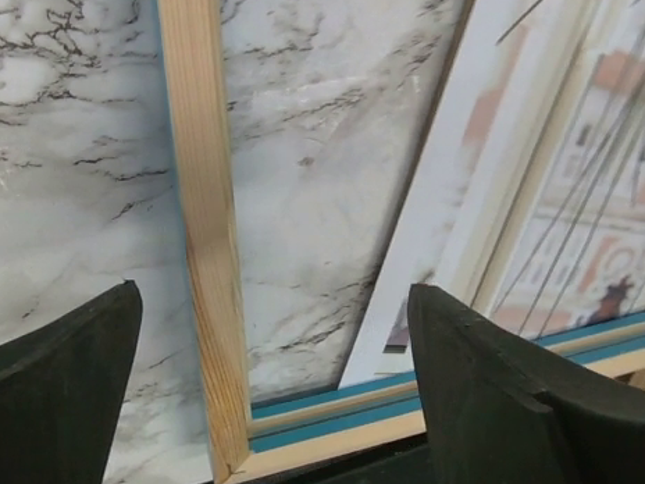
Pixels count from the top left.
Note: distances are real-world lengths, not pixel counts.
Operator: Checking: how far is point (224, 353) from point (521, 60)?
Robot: The estimated distance from point (521, 60) to point (224, 353) is 0.159 m.
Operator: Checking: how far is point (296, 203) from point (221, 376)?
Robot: The estimated distance from point (221, 376) to point (296, 203) is 0.070 m.
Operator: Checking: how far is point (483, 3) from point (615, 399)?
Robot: The estimated distance from point (615, 399) to point (483, 3) is 0.163 m.
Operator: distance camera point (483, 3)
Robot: The camera sees point (483, 3) at a depth of 0.195 m.
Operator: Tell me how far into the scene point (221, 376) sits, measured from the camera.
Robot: The range from the camera to point (221, 376) is 0.202 m.
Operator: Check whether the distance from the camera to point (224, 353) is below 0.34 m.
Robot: Yes
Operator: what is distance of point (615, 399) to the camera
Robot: Point (615, 399) appears at a camera distance of 0.073 m.
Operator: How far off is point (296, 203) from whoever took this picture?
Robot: The depth of point (296, 203) is 0.208 m.
